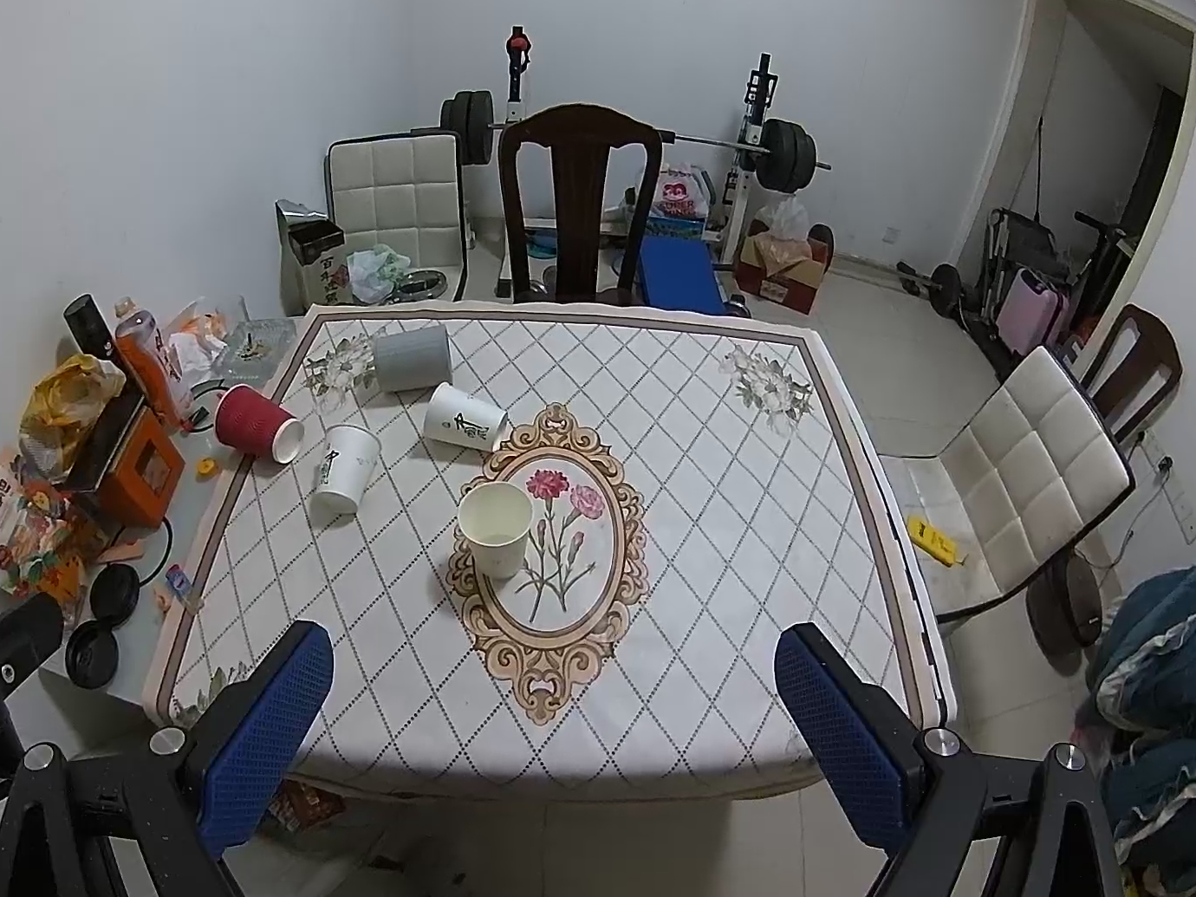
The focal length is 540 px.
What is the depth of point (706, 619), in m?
0.528
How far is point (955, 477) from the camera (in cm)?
100.2
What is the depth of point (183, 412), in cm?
67.4
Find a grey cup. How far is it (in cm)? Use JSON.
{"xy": [412, 358], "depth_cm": 67.2}
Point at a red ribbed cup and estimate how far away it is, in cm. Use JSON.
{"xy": [258, 423], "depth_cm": 59.7}
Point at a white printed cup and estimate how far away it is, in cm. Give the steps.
Pixel: (464, 419)
Edges: (425, 406), (501, 439)
Apparent size = sqrt((501 - 425)^2 + (439 - 406)^2) = 83 px
Real size ≈ 10.0 cm
Distance from the camera = focal length * real size / apparent size = 540 * 10.0 / 83 = 65.1 cm
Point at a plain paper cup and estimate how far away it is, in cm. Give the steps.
Pixel: (497, 529)
Edges: (458, 531), (529, 531)
Apparent size = 529 - 458 = 71 px
Real size ≈ 6.6 cm
Distance from the camera = focal length * real size / apparent size = 540 * 6.6 / 71 = 50.2 cm
